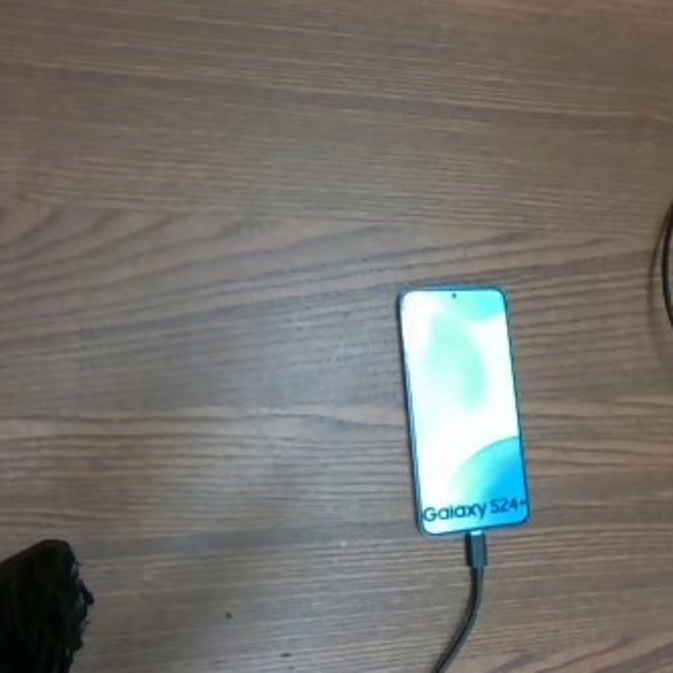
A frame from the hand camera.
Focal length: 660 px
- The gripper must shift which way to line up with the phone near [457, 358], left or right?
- right
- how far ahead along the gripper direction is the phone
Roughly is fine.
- 314 millimetres
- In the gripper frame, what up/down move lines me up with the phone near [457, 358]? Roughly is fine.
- down: 125 millimetres
